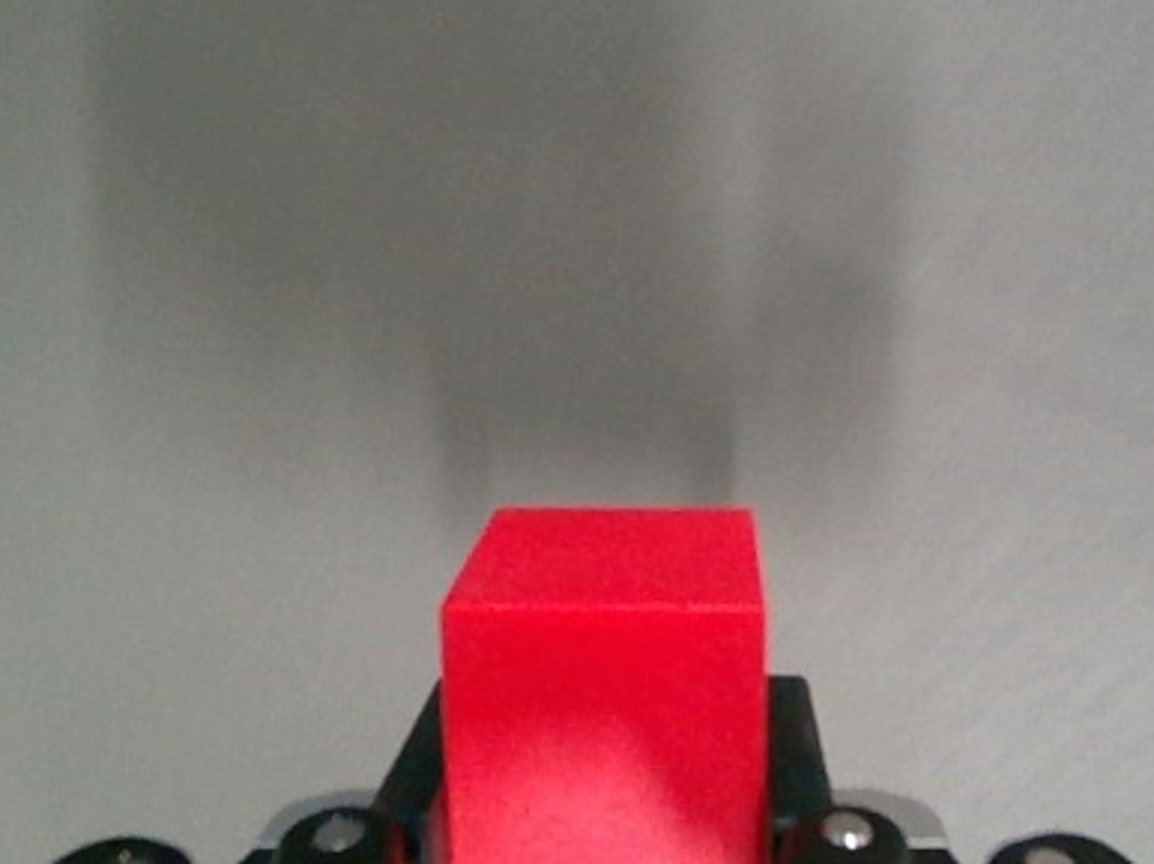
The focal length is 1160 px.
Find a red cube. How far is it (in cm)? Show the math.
Position in the image: (608, 689)
Edge pixels: (443, 705), (766, 705)
Span in the image = 766 − 443 = 323 px
Actual span ≈ 3.6 cm
Depth = focal length × actual span / span in the image = 1160 × 3.6 / 323 = 12.9 cm
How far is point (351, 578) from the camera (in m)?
0.221
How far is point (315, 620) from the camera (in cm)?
22.3
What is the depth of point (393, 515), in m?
0.219
